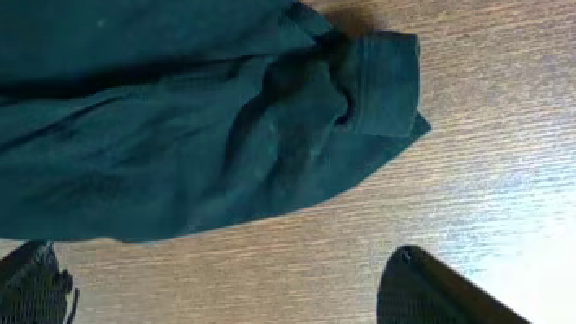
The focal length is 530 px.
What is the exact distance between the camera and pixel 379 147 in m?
0.275

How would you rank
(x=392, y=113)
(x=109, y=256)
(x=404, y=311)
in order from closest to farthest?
(x=404, y=311), (x=392, y=113), (x=109, y=256)

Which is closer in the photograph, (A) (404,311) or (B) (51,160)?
(A) (404,311)

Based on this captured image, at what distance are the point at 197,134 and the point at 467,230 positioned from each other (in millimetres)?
150

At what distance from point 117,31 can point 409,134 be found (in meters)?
0.162

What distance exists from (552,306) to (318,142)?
0.150 meters

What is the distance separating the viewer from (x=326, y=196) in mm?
284

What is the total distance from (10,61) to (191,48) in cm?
10.6

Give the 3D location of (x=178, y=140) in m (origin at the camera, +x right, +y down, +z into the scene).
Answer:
(-0.061, -0.012, 0.285)

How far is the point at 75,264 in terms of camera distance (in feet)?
0.983

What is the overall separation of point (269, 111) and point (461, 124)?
9.7 centimetres

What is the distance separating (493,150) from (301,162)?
0.096 meters

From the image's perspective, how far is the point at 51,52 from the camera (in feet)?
0.929

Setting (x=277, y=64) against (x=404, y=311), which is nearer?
(x=404, y=311)

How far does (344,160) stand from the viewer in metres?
0.277

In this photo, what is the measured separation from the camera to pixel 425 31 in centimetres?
27.4

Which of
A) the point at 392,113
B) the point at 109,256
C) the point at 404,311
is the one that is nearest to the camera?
the point at 404,311

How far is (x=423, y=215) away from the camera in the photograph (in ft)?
0.939

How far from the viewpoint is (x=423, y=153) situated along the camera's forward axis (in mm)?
282

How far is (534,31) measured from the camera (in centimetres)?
27.2

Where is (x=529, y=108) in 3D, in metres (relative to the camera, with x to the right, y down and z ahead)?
(0.117, -0.026, 0.277)

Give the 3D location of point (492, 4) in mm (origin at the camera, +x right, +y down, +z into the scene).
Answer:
(97, -75, 271)

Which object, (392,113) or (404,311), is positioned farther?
(392,113)
